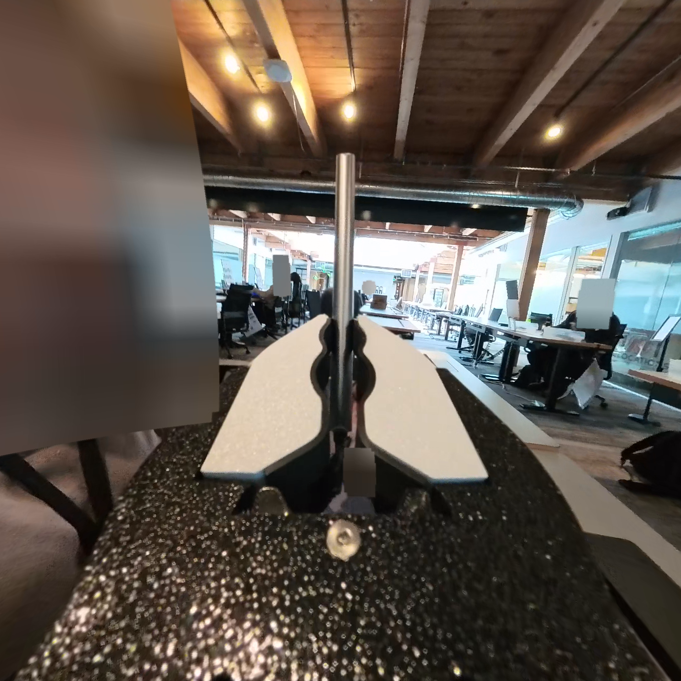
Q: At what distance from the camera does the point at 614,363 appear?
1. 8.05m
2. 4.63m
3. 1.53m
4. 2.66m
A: 2
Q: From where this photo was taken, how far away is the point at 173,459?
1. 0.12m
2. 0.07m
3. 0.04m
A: 2
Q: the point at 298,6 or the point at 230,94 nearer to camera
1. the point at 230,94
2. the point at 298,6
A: 2
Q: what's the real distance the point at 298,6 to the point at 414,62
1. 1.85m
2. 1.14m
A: 2
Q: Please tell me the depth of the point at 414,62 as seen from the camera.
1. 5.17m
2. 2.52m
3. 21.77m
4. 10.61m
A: 2
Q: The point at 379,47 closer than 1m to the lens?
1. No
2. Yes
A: 1
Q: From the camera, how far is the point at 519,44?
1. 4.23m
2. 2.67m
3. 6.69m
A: 2
